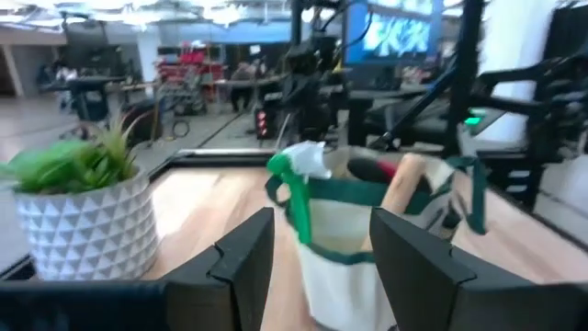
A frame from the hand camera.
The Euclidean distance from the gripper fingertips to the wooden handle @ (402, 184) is 15cm.
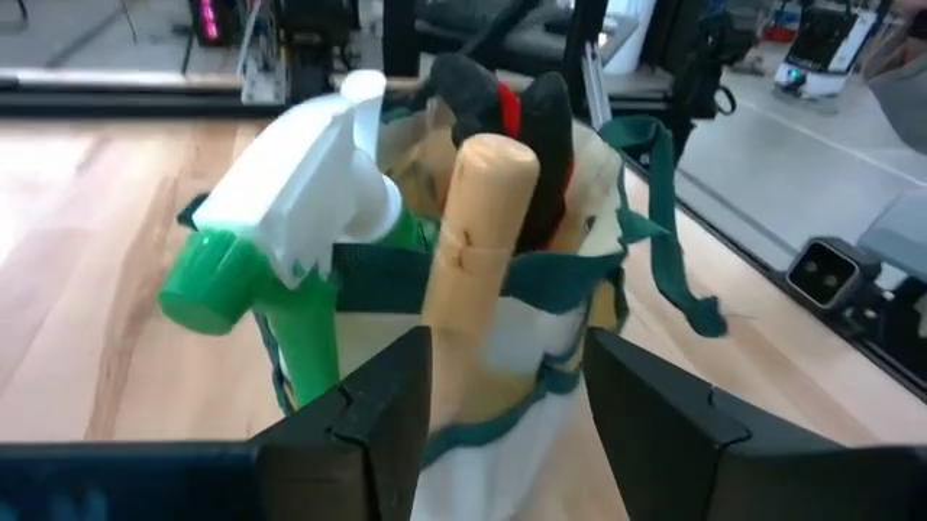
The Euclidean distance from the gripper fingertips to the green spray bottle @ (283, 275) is 5cm.
